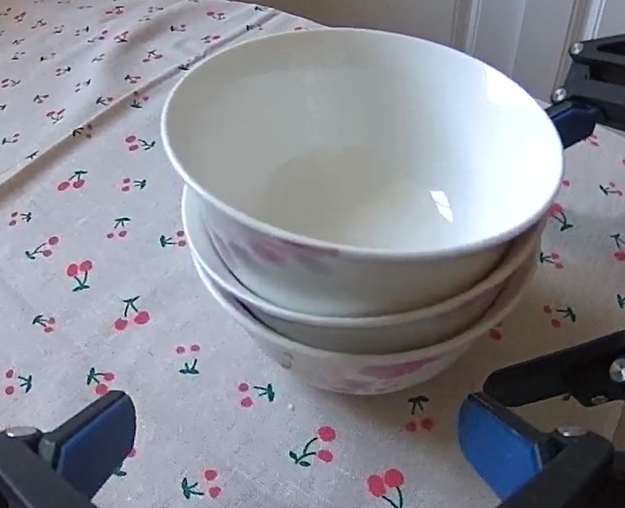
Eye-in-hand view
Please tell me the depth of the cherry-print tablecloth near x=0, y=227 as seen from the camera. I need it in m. Around 0.255 metres.
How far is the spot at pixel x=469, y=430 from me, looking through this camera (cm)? Maybe 13.3 centimetres.
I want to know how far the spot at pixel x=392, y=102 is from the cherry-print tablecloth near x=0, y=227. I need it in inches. It's about 7.8 inches.
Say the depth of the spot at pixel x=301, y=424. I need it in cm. The camera is 18.6 centimetres from the spot at pixel x=301, y=424.
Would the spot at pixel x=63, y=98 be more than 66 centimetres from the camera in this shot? No.
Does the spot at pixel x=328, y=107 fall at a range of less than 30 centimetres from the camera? Yes.
